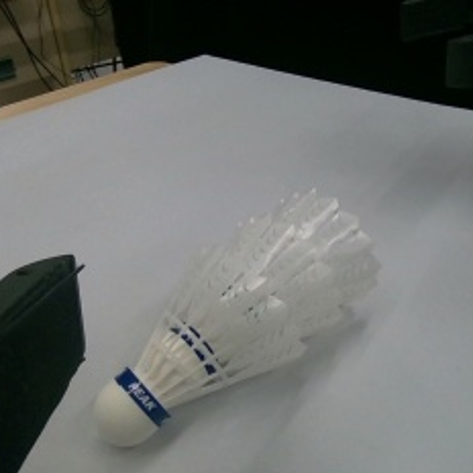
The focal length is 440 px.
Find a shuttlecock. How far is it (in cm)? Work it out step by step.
Pixel: (270, 286)
Edges: (94, 406), (362, 231)
Size in the image = sqrt((362 - 94)^2 + (406 - 231)^2) = 320 px
Actual size ≈ 13.1 cm
Distance from the camera = focal length * actual size / size in the image = 440 * 13.1 / 320 = 18.0 cm
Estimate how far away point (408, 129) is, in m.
0.407
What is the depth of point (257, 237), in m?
0.189
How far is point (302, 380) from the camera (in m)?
0.195
